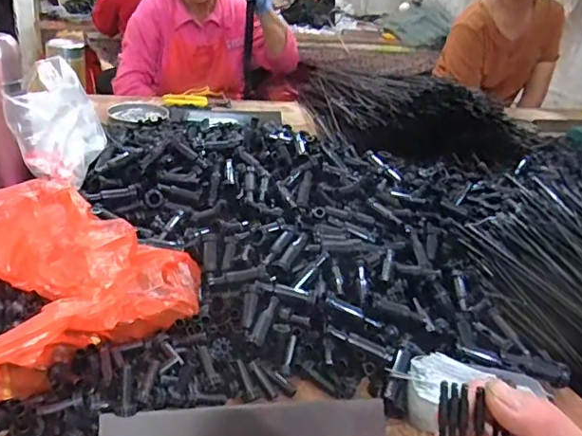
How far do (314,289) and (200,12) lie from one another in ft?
3.886

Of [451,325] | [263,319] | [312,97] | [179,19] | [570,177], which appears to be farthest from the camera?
[179,19]

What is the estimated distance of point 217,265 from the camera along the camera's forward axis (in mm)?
602

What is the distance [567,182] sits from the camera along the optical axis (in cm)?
98.7

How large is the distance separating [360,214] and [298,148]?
0.532 ft

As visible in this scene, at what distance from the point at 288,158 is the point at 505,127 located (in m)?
0.560

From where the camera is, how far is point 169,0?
1473 millimetres

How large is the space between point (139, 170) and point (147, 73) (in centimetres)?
91.6

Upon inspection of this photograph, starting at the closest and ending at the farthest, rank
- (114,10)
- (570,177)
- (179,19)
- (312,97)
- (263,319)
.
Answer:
(263,319), (570,177), (312,97), (179,19), (114,10)

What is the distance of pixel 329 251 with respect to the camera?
2.048 feet

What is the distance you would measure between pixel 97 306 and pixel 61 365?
3.90 inches

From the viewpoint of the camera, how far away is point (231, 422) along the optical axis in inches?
17.30

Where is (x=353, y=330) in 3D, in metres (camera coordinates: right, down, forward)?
(0.062, 0.113, 0.538)

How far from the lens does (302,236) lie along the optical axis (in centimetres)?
63.2

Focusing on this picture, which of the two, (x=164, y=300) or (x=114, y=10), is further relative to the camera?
(x=114, y=10)

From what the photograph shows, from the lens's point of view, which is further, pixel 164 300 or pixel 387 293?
pixel 387 293

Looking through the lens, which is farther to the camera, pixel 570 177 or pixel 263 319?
pixel 570 177

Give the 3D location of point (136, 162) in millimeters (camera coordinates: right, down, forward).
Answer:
(-216, -77, 720)

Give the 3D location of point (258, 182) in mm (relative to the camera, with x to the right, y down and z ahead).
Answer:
(-46, -50, 733)

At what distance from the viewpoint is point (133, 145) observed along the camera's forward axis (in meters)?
0.777

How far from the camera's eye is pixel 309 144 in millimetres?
831

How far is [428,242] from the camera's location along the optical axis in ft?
2.333

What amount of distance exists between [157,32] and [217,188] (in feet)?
3.156
